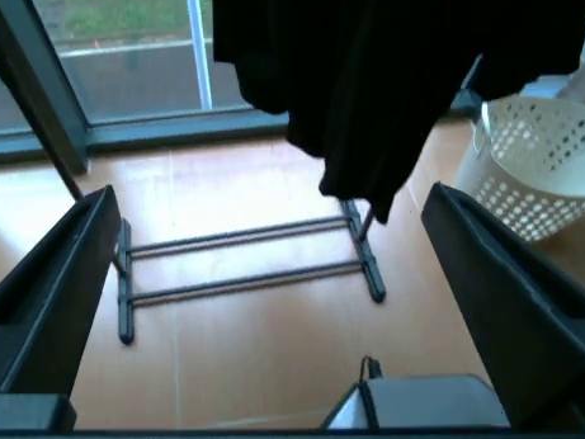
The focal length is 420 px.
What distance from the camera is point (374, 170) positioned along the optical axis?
0.564 m

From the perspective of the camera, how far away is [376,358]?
46.47 inches

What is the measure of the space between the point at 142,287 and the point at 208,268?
0.212m

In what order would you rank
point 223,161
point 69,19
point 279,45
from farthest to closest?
1. point 223,161
2. point 69,19
3. point 279,45

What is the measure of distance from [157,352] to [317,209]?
27.09 inches

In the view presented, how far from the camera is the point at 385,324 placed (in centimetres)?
123.6

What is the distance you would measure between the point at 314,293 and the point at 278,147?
0.594 m

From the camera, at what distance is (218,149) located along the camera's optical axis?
5.069 feet

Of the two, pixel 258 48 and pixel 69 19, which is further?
pixel 69 19

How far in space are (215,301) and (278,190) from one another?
45.8 cm

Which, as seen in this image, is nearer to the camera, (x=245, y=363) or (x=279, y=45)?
(x=279, y=45)

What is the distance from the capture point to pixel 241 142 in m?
1.573

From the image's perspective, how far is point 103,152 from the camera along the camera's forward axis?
1.495m

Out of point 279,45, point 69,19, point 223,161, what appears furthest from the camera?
point 223,161

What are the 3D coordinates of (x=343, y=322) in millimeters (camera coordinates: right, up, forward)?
(143, -302, 1227)

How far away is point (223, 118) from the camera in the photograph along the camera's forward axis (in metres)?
1.555

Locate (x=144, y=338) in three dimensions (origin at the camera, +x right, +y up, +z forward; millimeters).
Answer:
(-432, -345, 1150)

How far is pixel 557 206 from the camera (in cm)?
114.8

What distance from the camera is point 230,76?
1431 millimetres

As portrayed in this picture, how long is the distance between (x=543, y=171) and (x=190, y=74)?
119.5cm

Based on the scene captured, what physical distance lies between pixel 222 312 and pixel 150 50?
0.853 metres

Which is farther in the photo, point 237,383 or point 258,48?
point 237,383

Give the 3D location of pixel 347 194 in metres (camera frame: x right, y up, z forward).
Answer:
(0.075, 0.035, 0.596)
